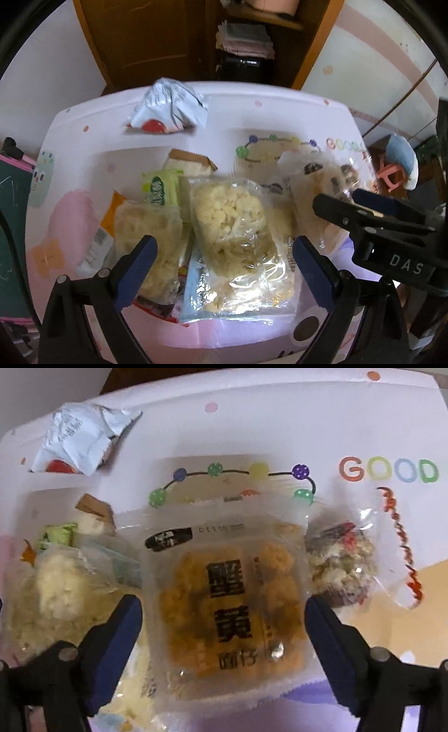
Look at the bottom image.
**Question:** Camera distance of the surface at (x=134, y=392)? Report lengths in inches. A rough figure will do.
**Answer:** 10 inches

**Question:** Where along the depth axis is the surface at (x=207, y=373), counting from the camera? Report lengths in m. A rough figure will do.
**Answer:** 0.24 metres

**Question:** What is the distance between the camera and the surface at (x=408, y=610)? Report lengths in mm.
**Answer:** 148 millimetres

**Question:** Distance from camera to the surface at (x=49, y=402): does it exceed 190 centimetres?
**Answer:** nope

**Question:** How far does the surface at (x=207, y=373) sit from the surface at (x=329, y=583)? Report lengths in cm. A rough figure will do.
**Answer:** 23 centimetres

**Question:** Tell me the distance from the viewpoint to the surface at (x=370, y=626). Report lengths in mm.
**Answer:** 154 millimetres

